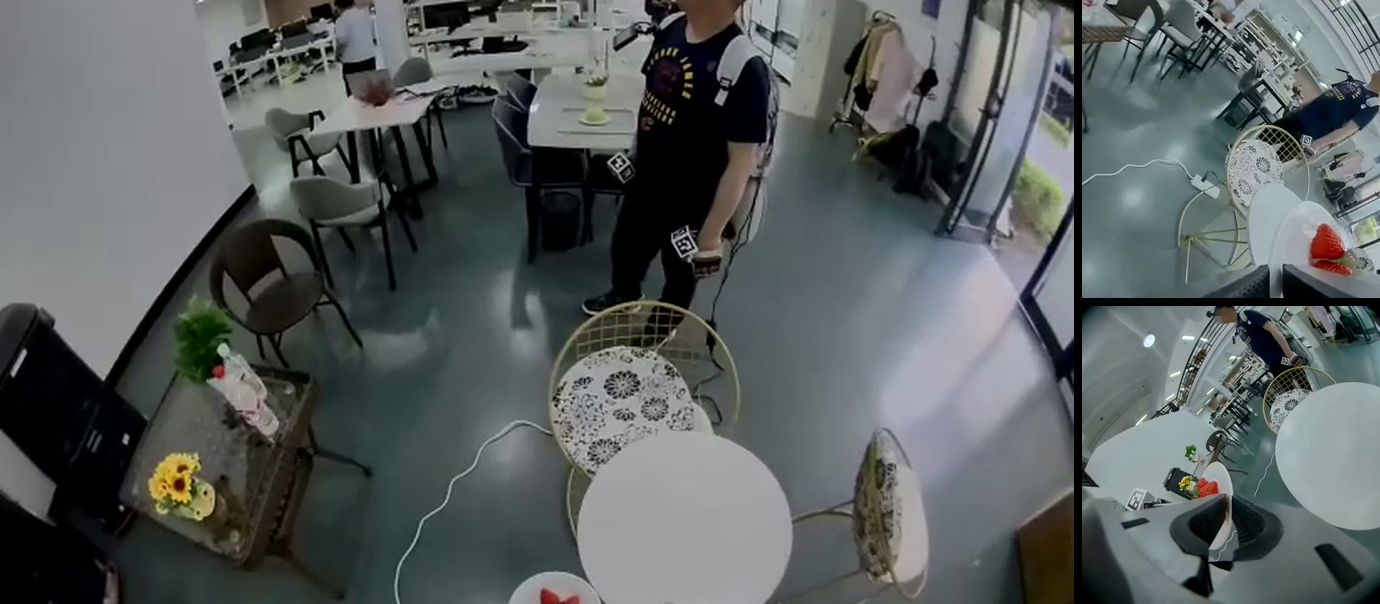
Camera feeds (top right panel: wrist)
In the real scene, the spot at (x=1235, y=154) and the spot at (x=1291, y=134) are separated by 63.7 centimeters, point to point.
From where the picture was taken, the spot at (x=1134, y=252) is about 63.5 centimeters away.
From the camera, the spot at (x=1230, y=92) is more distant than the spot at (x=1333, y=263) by 275.5 centimeters.
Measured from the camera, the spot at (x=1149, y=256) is 65.8 centimeters away.
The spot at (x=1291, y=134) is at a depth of 117.4 centimeters.
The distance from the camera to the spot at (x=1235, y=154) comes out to 73.4 centimeters.
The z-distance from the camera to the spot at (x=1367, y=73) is 249.7 centimeters.
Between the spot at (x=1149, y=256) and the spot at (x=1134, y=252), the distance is 7.4 centimeters.
